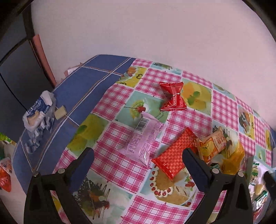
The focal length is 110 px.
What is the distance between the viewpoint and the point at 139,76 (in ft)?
1.150

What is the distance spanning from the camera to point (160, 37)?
0.981ft

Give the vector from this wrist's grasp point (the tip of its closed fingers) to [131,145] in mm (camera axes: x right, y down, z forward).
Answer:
(-12, 15, 62)

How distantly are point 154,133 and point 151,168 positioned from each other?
0.072 meters

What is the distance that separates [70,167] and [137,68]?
38.4cm

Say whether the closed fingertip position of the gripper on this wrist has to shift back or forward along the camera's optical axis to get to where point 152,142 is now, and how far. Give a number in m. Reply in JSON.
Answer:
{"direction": "forward", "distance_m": 0.063}

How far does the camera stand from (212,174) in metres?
0.058

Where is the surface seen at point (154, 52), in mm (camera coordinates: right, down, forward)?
(68, -261, 361)

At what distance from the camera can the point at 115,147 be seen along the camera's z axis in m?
0.221

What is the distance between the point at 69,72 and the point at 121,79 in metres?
0.584

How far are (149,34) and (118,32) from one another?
0.478ft

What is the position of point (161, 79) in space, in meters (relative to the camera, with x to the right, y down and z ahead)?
(0.080, -0.128, 0.333)

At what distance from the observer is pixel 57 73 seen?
86.6 centimetres

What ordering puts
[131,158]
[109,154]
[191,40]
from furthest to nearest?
1. [191,40]
2. [109,154]
3. [131,158]

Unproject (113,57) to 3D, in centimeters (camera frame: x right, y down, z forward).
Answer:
(-11.4, -29.5, 44.3)

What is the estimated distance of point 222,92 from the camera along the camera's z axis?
292 mm

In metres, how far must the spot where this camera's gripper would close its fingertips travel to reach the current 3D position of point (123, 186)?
0.112

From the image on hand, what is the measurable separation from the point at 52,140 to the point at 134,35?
0.469 metres

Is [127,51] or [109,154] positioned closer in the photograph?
[109,154]

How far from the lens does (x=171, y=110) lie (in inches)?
10.61

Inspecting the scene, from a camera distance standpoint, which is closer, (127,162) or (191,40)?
(127,162)

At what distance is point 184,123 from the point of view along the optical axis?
0.819 ft

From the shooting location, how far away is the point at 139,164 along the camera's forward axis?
202 mm

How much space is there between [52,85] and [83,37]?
1014 mm

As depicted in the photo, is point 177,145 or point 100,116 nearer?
point 177,145

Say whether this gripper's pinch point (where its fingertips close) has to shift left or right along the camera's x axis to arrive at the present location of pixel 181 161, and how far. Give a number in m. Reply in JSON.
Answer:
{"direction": "right", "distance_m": 0.090}

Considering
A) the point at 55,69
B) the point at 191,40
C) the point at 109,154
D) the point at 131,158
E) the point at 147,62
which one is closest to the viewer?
the point at 131,158
